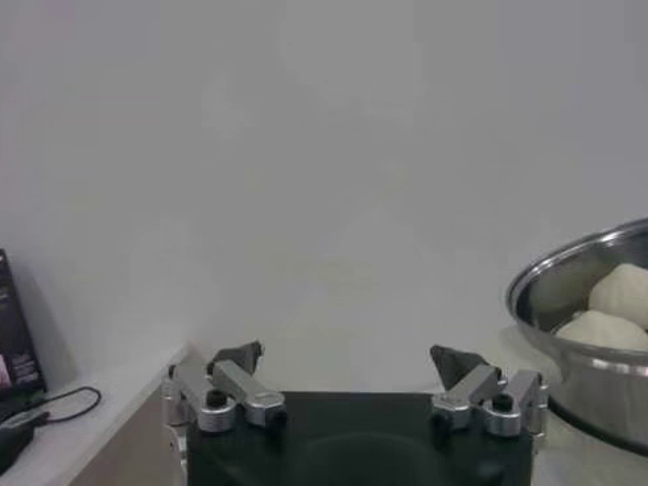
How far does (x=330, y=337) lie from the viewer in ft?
2.37

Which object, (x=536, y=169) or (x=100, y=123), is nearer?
(x=536, y=169)

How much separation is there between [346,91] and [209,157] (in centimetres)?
24.1

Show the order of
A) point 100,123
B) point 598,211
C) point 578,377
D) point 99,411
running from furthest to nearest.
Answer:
point 100,123 → point 598,211 → point 99,411 → point 578,377

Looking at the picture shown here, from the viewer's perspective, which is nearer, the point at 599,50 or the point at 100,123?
the point at 599,50

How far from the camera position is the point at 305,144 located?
680 mm

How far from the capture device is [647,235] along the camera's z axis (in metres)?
0.43

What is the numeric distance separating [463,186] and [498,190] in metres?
0.05

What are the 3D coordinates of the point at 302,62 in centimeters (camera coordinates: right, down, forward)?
(-3.2, -27.3, 65.9)

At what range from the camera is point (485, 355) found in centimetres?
69.9

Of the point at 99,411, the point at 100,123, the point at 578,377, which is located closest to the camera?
the point at 578,377

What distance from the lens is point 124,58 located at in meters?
0.69

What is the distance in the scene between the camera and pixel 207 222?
0.72 m

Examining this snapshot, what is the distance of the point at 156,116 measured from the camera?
701mm

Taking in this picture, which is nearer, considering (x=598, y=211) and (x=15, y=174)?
(x=598, y=211)

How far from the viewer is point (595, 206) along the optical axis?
63.9 cm

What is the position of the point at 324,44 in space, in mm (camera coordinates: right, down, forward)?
(0, -298, 651)

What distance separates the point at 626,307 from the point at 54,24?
2.874 ft

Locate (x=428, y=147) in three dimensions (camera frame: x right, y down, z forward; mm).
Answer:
(159, -145, 657)

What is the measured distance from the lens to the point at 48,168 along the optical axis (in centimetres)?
73.5

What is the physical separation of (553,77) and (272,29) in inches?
16.50

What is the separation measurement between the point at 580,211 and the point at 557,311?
27.3cm

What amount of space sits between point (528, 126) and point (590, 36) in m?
0.14
